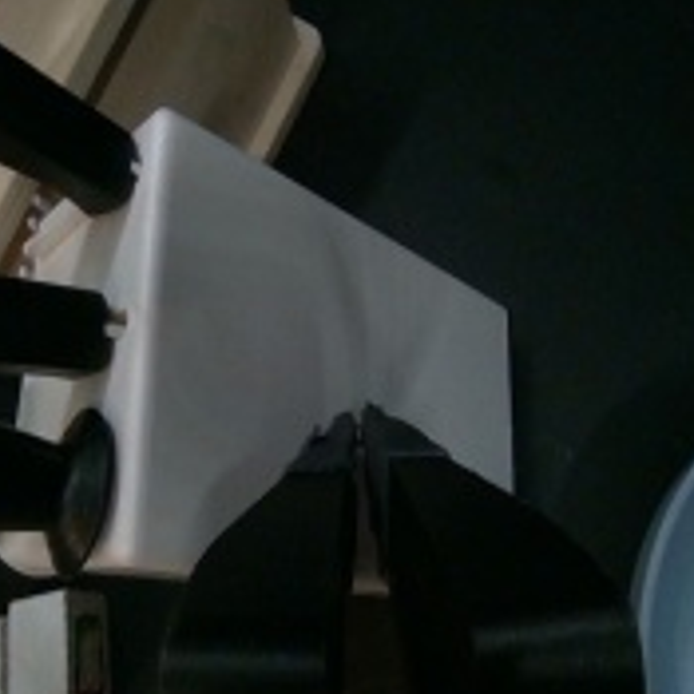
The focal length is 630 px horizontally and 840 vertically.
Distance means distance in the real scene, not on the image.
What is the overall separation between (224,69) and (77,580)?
6.36 inches

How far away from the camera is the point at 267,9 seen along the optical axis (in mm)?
240

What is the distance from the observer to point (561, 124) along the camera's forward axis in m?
0.25

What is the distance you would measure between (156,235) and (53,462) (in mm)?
35

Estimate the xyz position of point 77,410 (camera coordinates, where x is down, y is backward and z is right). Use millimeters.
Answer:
(9, -115, -51)

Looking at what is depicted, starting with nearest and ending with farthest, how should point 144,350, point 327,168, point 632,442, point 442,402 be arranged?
point 144,350 < point 442,402 < point 632,442 < point 327,168

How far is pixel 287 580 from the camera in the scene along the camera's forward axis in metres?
0.08

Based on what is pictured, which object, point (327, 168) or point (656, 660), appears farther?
point (327, 168)

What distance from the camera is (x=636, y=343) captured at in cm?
22.5

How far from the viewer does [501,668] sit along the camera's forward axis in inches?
2.78

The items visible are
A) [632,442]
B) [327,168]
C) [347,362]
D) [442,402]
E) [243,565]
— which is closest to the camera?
[243,565]

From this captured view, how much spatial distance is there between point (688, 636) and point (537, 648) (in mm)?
156

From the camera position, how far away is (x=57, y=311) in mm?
106

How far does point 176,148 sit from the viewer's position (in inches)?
4.66

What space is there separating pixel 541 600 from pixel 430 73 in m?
0.22

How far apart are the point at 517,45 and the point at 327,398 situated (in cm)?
17.2

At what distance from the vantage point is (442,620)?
8.5cm

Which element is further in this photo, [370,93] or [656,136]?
[370,93]

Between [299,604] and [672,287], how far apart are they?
19.7cm

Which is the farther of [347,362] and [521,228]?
[521,228]

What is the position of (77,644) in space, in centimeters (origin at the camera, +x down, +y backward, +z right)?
(7.9, -21.3, -9.5)

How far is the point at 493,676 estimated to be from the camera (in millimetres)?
71

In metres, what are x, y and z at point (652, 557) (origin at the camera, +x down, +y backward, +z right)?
(0.041, -0.161, 0.079)
